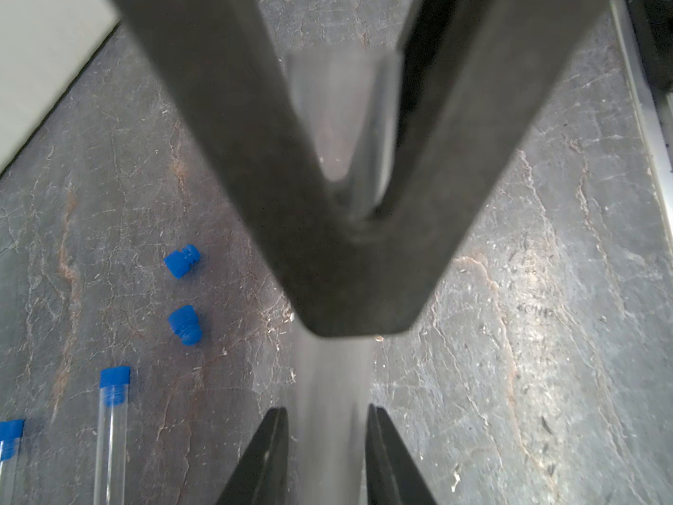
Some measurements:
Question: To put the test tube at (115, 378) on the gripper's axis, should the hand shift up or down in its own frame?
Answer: Move the gripper down.

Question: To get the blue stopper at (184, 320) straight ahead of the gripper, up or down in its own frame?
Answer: The gripper should go down.

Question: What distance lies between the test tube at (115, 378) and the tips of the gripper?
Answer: Looks like 17.0cm.

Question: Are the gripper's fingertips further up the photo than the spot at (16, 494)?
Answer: Yes.

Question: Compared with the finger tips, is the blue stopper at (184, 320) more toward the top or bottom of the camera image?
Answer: The blue stopper at (184, 320) is nearer the top of the camera image than the finger tips.

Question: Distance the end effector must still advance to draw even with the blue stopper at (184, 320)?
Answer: Roughly 10.0cm ahead of the tips.

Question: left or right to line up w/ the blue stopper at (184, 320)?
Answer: Confirmed: left.

